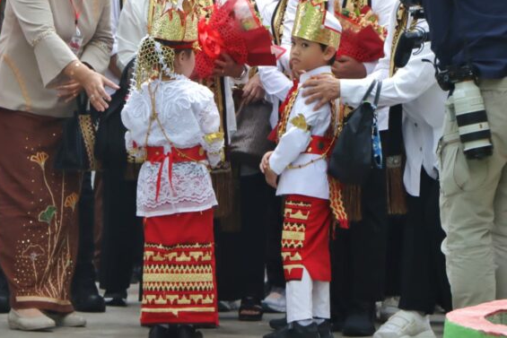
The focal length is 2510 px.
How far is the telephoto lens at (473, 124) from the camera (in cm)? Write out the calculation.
Edge pixels: (462, 80), (481, 158)
Actual size ~ 31.2 cm
Apparent size = sqrt((481 - 462)**2 + (158 - 80)**2) = 80 px
Depth = focal length * actual size / apparent size = 2510 * 31.2 / 80 = 978.9 cm
